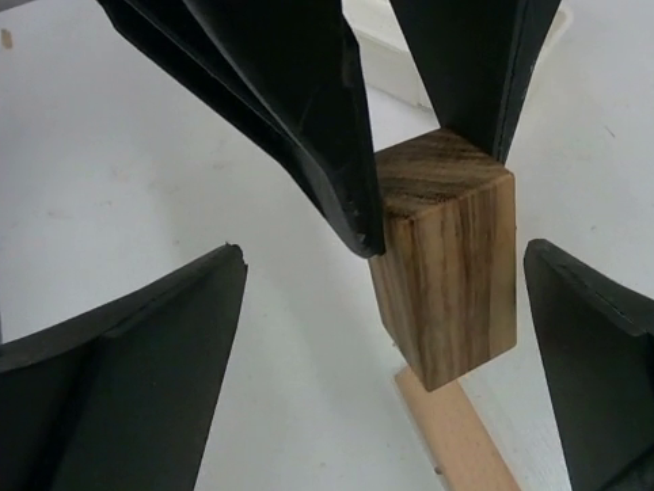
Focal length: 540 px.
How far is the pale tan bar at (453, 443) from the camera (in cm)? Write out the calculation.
Real size ≈ 3.1 cm
Edge pixels: (431, 456), (483, 427)
Size in the image = √((483 − 431)² + (456 − 427)²) = 60 px
Distance from the camera = focal length × real size ÷ size in the image = 540 × 3.1 ÷ 60 = 27.9 cm
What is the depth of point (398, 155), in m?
0.14
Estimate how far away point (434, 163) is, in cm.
13.0
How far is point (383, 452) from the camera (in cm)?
28.2
